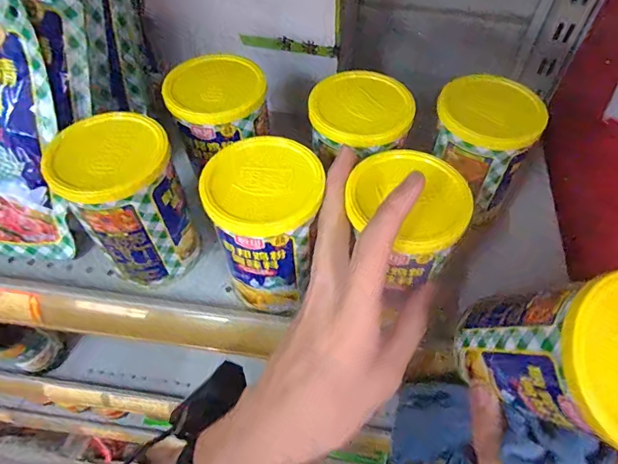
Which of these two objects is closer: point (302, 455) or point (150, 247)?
point (302, 455)

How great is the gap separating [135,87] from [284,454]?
317mm

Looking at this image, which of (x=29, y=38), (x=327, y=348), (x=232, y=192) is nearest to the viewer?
(x=327, y=348)

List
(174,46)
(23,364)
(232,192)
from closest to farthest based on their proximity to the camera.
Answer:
(232,192) < (174,46) < (23,364)

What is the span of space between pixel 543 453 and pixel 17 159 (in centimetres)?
38.6

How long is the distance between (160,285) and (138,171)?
11.1 cm

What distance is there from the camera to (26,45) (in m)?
0.301

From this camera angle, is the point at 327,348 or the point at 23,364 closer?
the point at 327,348

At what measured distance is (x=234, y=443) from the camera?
27.4cm

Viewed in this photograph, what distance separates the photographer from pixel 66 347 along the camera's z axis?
673 mm

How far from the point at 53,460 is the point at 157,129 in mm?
1264

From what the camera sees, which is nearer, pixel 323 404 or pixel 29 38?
pixel 323 404

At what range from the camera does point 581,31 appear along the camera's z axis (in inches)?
16.25

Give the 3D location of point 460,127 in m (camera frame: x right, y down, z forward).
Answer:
(0.107, -0.074, 0.303)

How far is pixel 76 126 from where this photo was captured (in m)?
0.294

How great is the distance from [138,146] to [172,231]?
6.6 cm

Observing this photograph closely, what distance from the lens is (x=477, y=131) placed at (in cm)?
29.8

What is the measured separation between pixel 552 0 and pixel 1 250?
0.548m

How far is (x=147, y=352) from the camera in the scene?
0.676 metres

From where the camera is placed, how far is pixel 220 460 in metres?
0.277

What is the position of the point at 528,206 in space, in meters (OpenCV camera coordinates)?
(0.249, -0.029, 0.484)

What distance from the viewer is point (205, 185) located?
0.892 feet

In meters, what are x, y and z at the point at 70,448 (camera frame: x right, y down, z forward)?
(-0.618, 0.564, 1.200)
